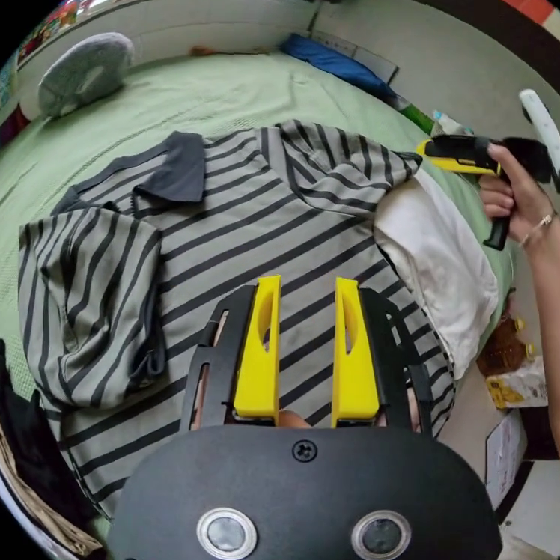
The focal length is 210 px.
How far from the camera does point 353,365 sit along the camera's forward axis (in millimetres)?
71

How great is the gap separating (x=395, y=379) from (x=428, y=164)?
2.123ft

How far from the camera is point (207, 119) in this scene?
38.0 cm

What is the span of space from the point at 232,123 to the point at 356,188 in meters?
0.298

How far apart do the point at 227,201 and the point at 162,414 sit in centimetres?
26.9

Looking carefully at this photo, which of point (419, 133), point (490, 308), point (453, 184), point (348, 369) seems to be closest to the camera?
point (348, 369)

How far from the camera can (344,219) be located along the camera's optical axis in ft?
0.862

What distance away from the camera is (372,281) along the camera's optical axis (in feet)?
0.816

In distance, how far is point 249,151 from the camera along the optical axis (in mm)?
302

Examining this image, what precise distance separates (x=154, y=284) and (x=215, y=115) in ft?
1.375

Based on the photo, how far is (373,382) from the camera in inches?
2.55

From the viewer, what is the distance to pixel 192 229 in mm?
259

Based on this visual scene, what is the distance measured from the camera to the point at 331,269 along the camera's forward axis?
250 mm

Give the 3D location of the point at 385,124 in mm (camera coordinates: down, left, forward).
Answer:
(-512, -320, 517)

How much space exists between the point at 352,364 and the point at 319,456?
1.49 inches

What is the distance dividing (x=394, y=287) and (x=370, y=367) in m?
0.211

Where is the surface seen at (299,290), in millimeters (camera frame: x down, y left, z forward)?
(12, -22, 240)

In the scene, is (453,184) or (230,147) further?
(453,184)

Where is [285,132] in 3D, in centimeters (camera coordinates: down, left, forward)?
(-26.9, -0.3, 33.1)

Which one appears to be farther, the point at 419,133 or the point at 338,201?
the point at 419,133

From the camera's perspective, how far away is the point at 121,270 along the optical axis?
0.712 ft

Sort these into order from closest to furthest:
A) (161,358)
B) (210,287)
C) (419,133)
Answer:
(161,358), (210,287), (419,133)

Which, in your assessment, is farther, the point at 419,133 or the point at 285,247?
the point at 419,133
